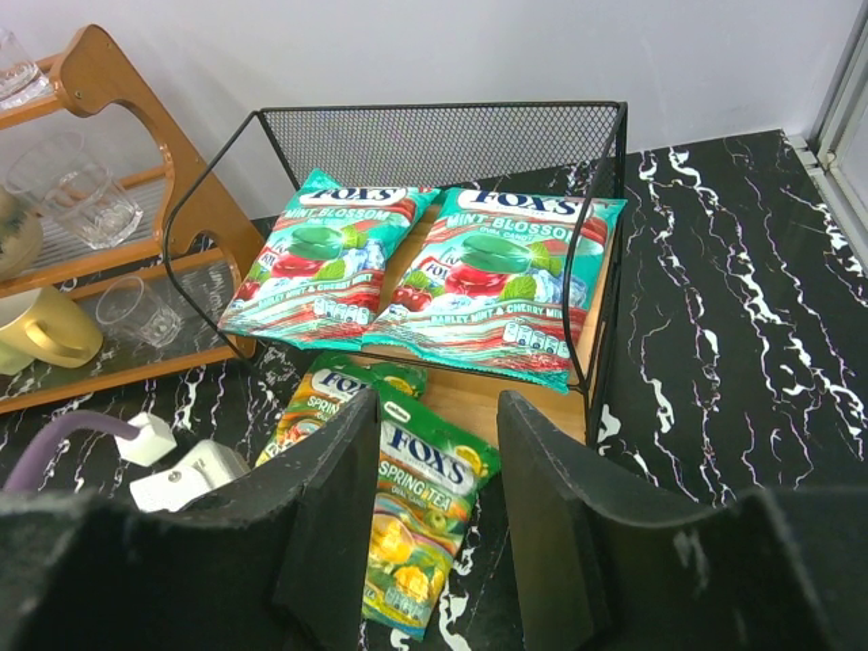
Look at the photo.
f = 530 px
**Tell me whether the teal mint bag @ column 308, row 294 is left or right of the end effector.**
left

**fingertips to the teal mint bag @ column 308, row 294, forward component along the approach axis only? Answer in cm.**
17.5 cm

